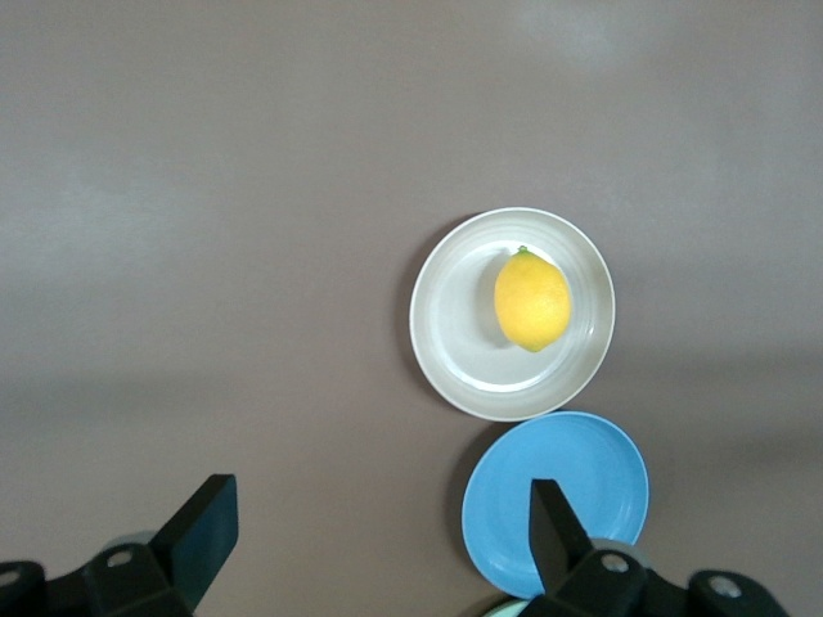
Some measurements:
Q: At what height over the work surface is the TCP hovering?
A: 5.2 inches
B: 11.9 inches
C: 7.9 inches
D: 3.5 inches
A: B
